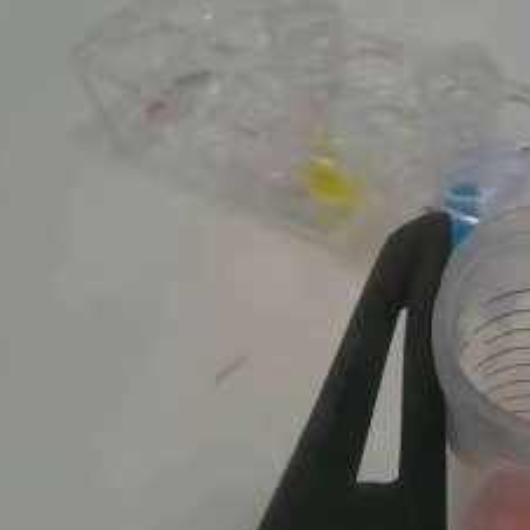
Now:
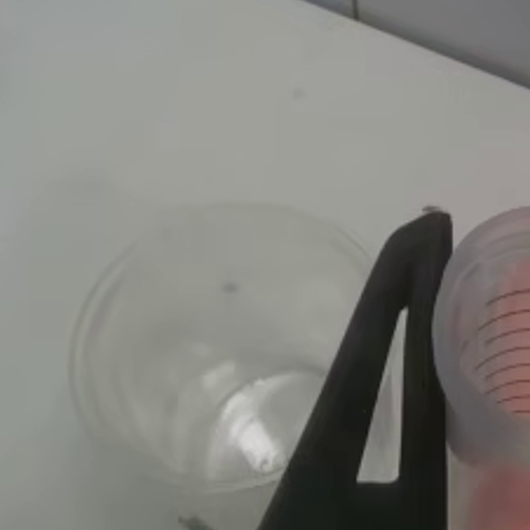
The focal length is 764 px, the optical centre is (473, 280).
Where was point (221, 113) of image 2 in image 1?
out of view
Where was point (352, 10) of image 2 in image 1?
out of view
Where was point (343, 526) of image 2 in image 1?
on the gripper
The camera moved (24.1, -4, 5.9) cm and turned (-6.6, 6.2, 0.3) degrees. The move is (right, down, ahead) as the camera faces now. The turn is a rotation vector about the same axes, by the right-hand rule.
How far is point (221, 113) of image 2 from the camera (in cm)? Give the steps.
Match in image 1: out of view, so can't triangulate
Depth ≈ 36.0 cm
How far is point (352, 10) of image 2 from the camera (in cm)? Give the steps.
Match in image 1: out of view, so can't triangulate
Depth ≈ 39.5 cm
